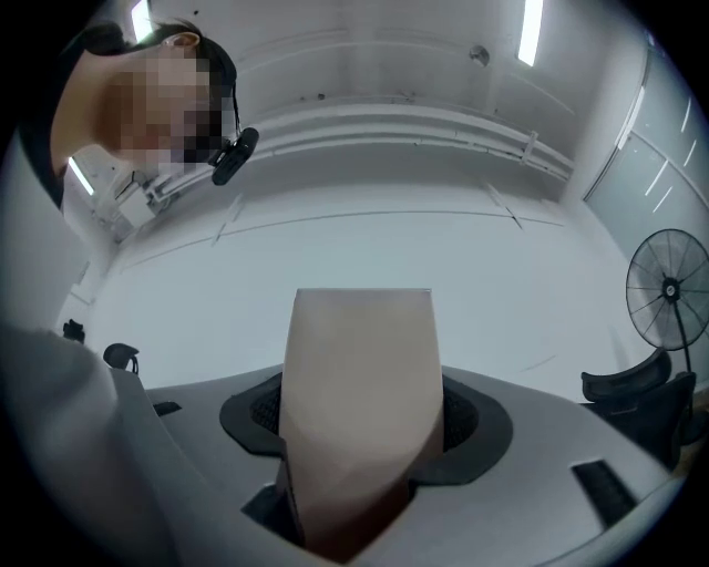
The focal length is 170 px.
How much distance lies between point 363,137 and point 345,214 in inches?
27.68

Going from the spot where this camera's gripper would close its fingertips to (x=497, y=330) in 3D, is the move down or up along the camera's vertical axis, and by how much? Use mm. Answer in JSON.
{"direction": "down", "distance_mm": 187}

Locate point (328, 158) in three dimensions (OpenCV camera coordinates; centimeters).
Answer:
(-34.2, -145.6, 170.2)

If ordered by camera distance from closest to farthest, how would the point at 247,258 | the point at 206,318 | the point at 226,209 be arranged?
the point at 206,318, the point at 247,258, the point at 226,209

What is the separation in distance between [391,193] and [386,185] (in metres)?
0.137

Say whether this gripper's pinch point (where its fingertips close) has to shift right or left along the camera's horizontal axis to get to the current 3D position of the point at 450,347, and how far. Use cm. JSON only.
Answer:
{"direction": "right", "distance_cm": 41.8}

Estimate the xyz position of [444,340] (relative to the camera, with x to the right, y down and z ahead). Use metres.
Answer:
(0.390, 0.262, 0.675)

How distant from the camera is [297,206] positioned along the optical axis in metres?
1.291

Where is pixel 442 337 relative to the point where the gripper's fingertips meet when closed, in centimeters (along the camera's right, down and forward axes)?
(38.9, 19.5, 57.7)

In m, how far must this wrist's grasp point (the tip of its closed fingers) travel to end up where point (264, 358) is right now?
0.763

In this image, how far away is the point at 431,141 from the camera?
109.6 centimetres

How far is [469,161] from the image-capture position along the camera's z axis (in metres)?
1.654

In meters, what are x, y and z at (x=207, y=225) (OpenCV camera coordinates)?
(-1.453, -0.550, 1.258)

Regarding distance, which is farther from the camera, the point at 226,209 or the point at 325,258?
the point at 226,209

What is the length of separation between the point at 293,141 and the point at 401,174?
1.046 meters

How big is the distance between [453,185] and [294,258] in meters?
1.599

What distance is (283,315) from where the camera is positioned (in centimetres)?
77.4

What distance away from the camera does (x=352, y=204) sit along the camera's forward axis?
3.840 feet

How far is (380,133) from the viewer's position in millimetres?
1080

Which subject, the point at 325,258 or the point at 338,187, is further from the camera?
the point at 338,187

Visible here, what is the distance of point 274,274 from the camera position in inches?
35.35

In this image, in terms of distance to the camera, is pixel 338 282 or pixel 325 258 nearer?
pixel 338 282

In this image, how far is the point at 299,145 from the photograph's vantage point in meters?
1.102

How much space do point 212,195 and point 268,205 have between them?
1.114 meters

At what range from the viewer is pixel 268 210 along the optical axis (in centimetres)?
129.4

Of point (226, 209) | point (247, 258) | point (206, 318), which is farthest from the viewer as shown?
point (226, 209)

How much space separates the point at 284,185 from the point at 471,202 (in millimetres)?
1799
